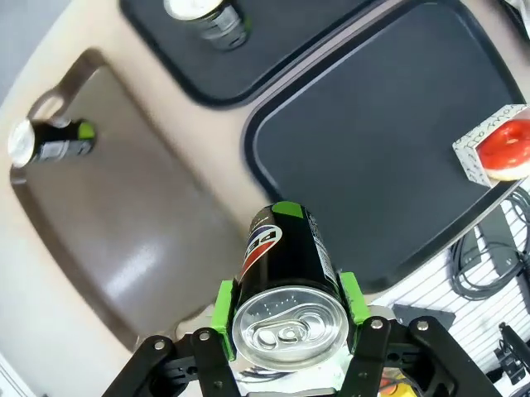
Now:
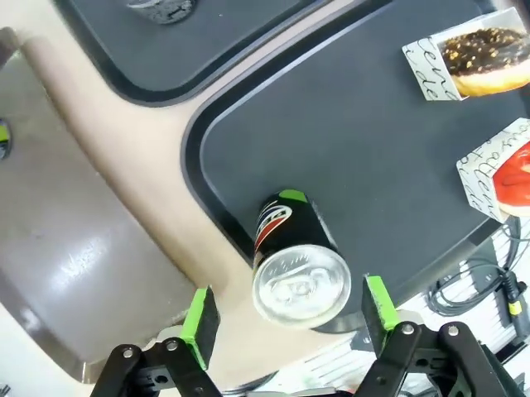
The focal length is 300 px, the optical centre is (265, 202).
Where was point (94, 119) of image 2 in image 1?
[172, 120]
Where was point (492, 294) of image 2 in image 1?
[514, 279]
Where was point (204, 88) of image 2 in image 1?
[256, 96]
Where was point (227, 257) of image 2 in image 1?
hidden
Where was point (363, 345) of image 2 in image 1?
hidden
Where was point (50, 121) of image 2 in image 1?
[134, 122]
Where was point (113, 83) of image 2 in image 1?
[187, 93]
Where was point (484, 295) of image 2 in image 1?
[507, 280]
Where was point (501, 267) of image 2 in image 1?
[520, 251]
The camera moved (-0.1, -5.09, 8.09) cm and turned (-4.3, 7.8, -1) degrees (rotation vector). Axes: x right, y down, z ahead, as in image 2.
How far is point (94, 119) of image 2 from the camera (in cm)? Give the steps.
In image 1: (172, 120)
Lens distortion: too large to triangulate
Depth by eye ~ 23.3 cm
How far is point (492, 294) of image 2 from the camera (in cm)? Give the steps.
In image 1: (514, 279)
Lens distortion: too large to triangulate
Depth by eye ~ 47.6 cm
